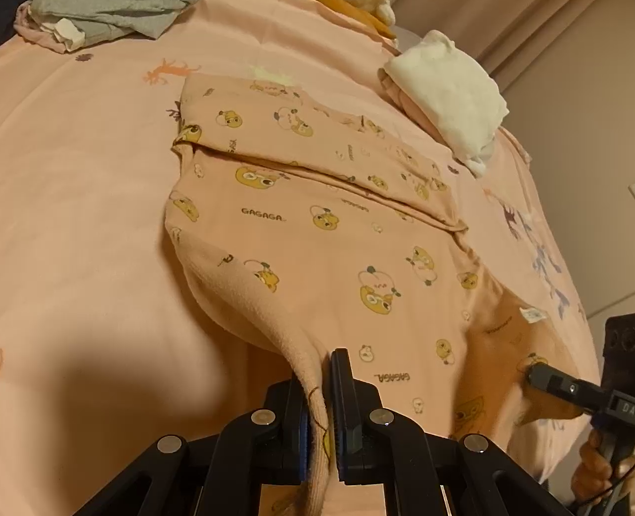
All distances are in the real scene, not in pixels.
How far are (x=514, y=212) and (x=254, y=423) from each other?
0.719m

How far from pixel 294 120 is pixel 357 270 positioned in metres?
0.182

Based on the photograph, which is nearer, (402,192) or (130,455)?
(130,455)

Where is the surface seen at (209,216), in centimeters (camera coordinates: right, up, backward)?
(-7.3, 2.9, -19.8)

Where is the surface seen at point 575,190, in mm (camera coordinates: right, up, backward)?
(1110, 320, -958)

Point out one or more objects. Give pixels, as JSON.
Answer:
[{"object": "pink bedsheet", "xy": [50, 177]}]

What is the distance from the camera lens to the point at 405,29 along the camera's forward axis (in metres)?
1.028

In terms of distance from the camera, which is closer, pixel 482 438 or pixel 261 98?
pixel 482 438

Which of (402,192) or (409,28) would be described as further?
(409,28)

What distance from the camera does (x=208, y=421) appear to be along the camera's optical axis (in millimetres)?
134

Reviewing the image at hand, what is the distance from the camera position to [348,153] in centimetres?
32.4

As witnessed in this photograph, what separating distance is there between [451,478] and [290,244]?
183mm

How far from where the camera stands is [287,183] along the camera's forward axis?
0.837ft

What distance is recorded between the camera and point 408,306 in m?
0.248

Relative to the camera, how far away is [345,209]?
0.894 feet

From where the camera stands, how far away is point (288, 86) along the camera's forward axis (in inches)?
14.76

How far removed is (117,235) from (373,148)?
0.310m

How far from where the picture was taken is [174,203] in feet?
0.609
